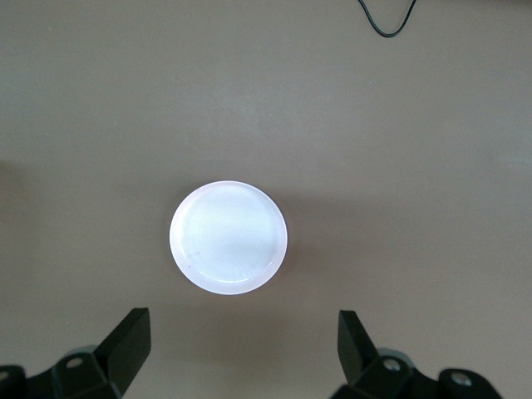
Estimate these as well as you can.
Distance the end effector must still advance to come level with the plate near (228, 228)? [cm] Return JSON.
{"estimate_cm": 35.5}

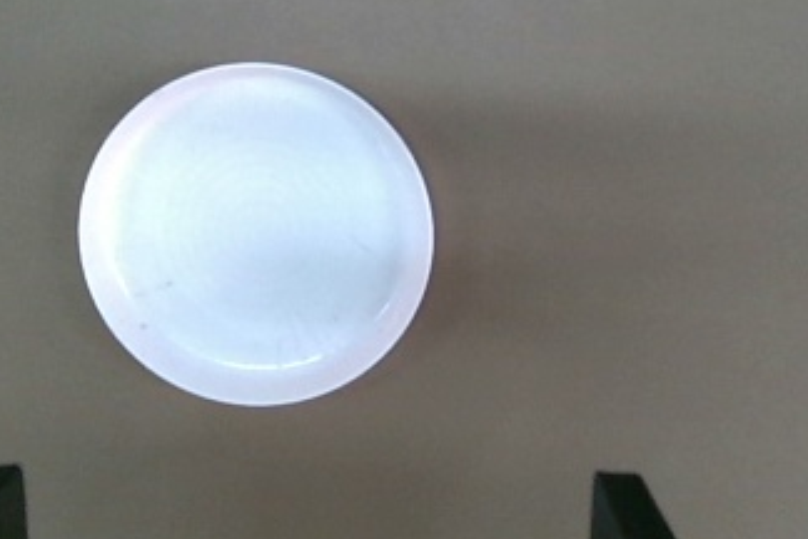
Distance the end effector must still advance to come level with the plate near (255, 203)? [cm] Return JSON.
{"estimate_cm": 35.4}

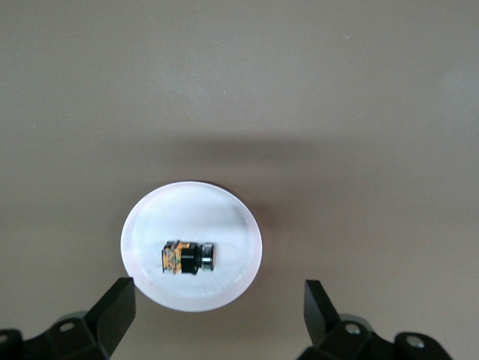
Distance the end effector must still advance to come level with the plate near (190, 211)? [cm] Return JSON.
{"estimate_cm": 22.2}

